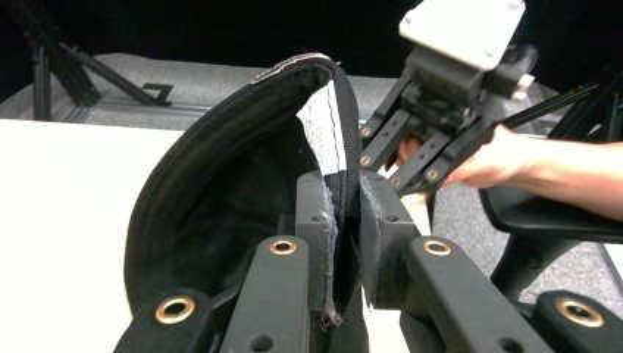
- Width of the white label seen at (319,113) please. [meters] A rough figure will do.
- 0.01 meters.
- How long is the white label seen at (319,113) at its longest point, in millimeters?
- 27 millimeters.
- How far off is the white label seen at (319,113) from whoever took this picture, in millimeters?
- 103 millimeters.
